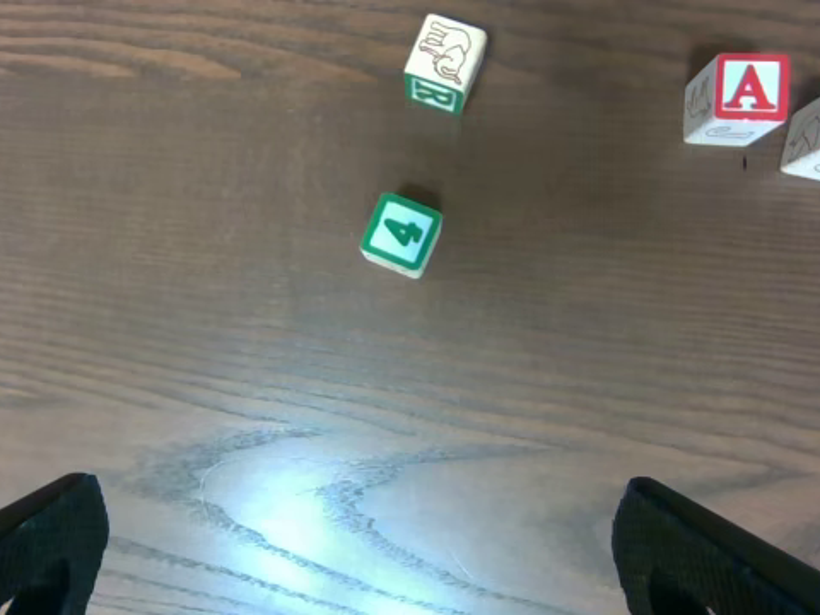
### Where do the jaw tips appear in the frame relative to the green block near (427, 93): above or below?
below

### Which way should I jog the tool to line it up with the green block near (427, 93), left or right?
right

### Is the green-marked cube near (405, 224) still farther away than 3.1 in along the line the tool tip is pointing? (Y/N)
Y

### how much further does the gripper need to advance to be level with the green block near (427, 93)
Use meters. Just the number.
0.218

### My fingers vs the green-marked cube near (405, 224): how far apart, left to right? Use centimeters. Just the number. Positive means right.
+2.3

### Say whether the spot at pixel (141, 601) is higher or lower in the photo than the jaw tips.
lower

